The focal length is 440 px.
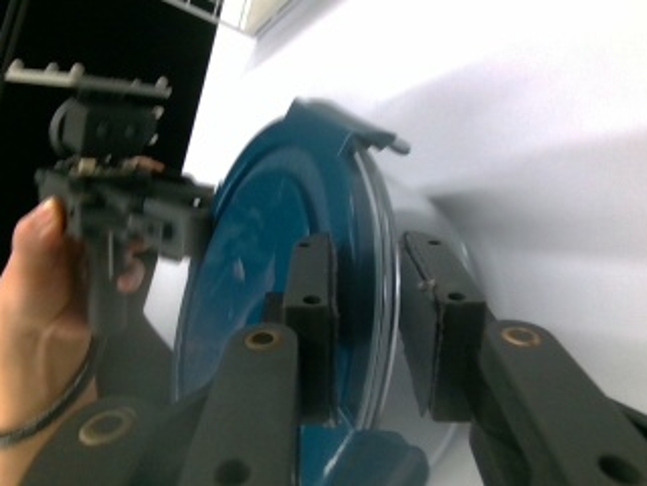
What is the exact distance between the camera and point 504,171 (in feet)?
0.500

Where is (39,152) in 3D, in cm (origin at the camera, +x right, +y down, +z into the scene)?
(-76.2, -24.2, 118.1)

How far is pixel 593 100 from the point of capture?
13.0 centimetres

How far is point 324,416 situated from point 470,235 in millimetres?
102

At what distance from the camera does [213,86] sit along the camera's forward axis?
572 mm

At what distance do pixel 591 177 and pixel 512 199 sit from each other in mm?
26

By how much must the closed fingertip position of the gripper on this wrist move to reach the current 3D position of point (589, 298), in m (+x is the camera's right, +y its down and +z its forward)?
(0.063, 0.009, 0.007)

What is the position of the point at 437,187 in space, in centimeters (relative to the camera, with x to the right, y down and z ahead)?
(4.7, -2.3, 17.9)

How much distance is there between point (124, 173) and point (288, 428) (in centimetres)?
26.4

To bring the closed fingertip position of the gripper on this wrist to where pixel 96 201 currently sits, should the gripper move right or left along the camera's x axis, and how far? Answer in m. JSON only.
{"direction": "left", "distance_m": 0.130}

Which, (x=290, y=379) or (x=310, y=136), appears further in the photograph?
(x=310, y=136)

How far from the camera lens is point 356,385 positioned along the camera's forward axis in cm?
9.5

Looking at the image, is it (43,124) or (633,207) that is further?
(43,124)

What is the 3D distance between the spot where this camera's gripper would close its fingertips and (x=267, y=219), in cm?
7.1

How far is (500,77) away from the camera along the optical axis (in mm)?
163

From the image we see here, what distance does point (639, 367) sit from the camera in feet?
0.347

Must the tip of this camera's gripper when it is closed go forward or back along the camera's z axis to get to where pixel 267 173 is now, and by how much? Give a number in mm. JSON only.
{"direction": "forward", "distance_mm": 69}

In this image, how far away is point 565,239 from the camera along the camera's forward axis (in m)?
0.128

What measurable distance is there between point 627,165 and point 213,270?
16.5 centimetres

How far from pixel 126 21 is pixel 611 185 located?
59.28 inches

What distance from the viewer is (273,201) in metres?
0.172

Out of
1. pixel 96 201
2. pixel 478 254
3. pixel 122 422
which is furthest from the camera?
pixel 96 201

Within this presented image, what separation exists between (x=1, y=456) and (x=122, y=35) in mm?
1299

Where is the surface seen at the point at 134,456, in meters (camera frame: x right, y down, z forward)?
(-0.022, 0.025, 0.052)

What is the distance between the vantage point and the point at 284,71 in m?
0.360

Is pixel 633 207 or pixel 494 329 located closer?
pixel 494 329

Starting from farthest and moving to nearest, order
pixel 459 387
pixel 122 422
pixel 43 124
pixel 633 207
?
pixel 43 124 > pixel 633 207 > pixel 459 387 > pixel 122 422
